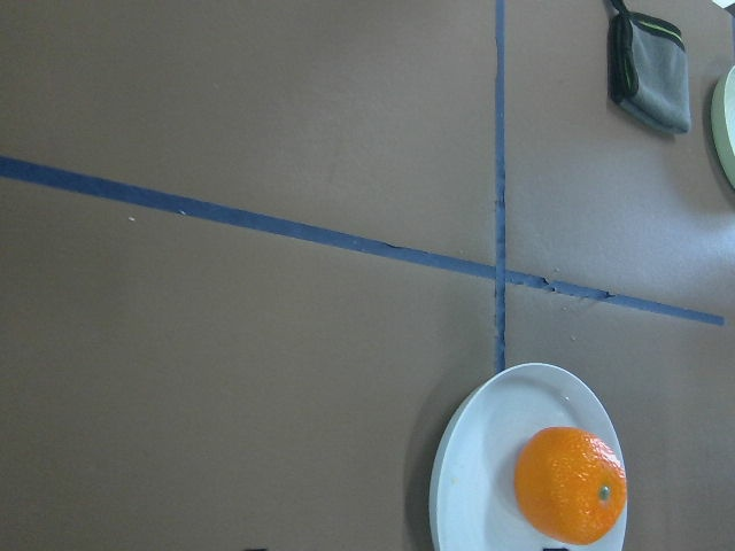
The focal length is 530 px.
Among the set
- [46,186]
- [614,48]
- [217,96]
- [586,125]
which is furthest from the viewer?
[614,48]

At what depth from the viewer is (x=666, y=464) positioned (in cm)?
48.4

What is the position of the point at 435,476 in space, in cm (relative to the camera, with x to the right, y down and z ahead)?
(4.3, 12.7, 34.1)

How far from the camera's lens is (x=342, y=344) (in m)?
0.333

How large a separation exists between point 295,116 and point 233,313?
132 mm

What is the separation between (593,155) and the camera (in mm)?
491

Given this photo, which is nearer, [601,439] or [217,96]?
[217,96]

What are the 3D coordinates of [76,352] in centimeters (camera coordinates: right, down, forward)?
(-14.1, 3.6, 25.9)

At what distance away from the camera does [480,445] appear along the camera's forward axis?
0.375 m

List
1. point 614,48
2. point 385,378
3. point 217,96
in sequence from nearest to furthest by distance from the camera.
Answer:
1. point 217,96
2. point 385,378
3. point 614,48

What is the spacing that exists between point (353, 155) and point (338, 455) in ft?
0.630

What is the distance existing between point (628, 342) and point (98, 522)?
0.432 meters

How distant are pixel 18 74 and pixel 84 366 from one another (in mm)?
148

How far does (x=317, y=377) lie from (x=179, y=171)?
0.142 metres

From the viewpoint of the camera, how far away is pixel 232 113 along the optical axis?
1.040 ft

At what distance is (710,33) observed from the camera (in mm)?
648

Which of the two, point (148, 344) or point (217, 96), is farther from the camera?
point (217, 96)

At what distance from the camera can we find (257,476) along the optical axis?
0.295 meters

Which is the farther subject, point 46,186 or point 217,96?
point 217,96

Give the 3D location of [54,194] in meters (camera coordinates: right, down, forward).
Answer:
(-0.155, -0.042, 0.263)

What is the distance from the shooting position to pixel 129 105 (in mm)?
287

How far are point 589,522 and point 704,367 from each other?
280 mm

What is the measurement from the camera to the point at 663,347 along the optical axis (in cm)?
50.6
